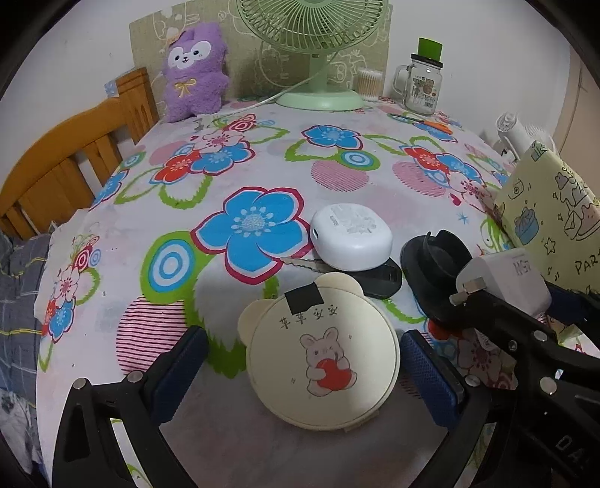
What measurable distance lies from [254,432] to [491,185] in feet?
1.164

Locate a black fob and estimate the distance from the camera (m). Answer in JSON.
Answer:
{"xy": [379, 280], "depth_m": 0.129}

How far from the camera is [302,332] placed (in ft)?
0.350

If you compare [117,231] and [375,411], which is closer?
[375,411]

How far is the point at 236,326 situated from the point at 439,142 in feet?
1.230

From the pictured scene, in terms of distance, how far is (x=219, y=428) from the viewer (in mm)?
83

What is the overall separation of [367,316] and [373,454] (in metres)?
0.071

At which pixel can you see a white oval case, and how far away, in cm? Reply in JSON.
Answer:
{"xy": [353, 242], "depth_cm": 11.9}

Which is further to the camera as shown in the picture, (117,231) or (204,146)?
(204,146)

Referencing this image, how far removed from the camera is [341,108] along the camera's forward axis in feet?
1.083

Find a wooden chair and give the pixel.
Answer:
(64, 169)

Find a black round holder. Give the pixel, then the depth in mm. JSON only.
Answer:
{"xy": [439, 263], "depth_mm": 121}

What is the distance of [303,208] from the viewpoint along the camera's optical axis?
170 millimetres

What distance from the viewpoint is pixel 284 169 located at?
0.204m

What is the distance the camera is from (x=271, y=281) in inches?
5.25

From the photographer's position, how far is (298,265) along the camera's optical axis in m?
0.140

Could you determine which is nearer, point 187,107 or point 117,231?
point 117,231

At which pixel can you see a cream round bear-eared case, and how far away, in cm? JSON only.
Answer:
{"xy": [323, 357], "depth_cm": 9.9}

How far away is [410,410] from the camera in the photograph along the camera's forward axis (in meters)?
0.088

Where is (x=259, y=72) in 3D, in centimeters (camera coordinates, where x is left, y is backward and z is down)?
(9.6, -37.5, -42.0)

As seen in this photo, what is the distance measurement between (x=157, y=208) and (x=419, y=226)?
223 millimetres

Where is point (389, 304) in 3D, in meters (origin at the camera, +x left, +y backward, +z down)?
(-0.050, -0.124, 0.024)
